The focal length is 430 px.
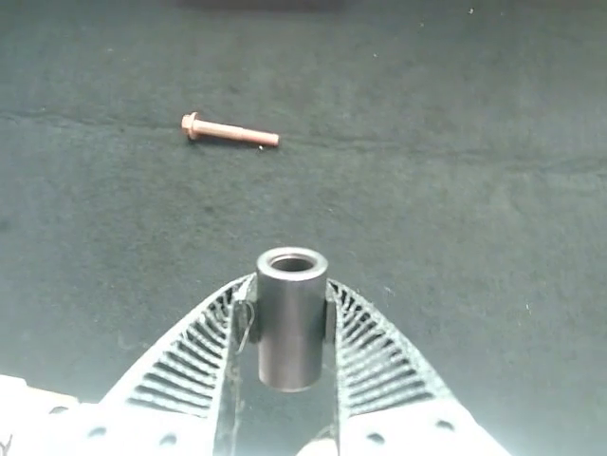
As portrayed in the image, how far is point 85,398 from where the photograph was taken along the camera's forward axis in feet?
0.992

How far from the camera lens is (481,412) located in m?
0.271

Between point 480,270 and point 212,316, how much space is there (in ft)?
0.792

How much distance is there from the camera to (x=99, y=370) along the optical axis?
308mm

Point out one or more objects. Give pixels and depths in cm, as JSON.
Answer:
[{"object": "dark grey metal sleeve", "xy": [292, 328], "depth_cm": 12.2}]

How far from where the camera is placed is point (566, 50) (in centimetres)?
34.8

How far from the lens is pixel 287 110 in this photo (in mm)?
362

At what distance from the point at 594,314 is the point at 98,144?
15.74 inches

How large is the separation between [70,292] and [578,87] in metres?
0.423

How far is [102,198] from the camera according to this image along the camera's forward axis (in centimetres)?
35.6

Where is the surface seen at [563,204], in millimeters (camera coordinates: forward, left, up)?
(309, -188, 12)

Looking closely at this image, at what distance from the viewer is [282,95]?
1.205 ft

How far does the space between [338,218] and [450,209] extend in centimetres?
8.3

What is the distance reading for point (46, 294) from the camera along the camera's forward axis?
0.333m

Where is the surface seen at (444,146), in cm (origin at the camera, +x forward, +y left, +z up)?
(33.4, -11.1, 5.7)

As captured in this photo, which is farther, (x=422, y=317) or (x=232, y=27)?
(x=232, y=27)

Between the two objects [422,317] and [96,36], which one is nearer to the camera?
[422,317]
